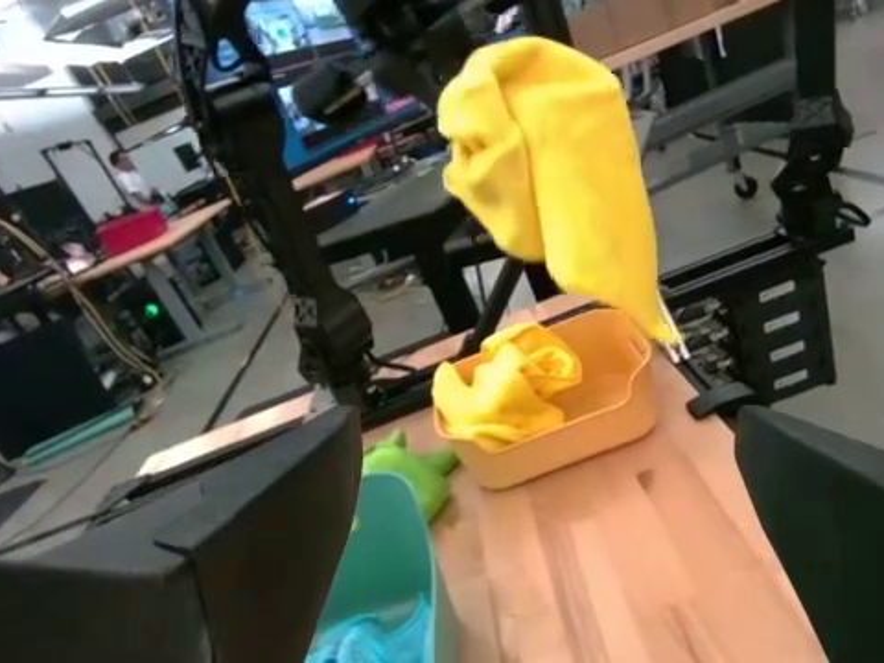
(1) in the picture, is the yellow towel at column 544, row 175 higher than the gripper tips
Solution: yes
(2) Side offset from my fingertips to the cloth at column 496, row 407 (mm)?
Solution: 14 millimeters left
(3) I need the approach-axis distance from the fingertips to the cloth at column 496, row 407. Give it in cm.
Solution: 39.4 centimeters
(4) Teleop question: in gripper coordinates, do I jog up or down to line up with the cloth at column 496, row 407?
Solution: down
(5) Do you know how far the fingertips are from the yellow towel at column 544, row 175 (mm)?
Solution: 299 millimeters
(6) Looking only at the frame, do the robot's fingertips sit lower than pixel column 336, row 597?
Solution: no
